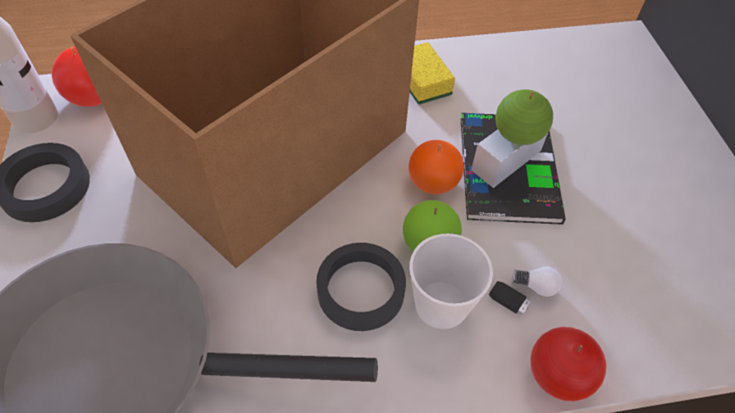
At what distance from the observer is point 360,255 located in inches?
26.92

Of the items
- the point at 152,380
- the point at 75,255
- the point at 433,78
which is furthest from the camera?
the point at 433,78

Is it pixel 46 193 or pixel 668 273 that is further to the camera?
pixel 46 193

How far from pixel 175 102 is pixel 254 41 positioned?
133 millimetres

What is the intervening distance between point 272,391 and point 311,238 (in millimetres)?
188

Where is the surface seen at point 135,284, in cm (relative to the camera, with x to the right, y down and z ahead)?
(-26.1, 8.8, 66.8)

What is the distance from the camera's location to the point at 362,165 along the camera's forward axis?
2.563ft

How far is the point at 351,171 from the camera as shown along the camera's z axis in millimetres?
766

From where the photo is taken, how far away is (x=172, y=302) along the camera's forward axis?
2.152 feet

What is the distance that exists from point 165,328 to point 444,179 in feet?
1.17

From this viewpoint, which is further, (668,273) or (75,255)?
(668,273)

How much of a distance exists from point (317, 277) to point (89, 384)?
0.836 ft

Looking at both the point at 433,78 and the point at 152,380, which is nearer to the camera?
the point at 152,380

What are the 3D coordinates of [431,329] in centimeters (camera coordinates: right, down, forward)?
(6.9, 13.4, 64.7)

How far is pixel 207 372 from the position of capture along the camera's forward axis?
22.65 inches

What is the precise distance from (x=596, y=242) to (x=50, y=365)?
0.62 m

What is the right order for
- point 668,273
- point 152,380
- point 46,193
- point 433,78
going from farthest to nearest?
point 433,78
point 46,193
point 668,273
point 152,380

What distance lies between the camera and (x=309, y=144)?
0.65 m

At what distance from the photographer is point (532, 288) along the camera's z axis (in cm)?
66.3

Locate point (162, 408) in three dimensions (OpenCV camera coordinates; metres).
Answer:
(-0.203, 0.200, 0.588)

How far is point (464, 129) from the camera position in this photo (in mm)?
806

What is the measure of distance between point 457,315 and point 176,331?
29.8cm

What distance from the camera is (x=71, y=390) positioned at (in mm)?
597
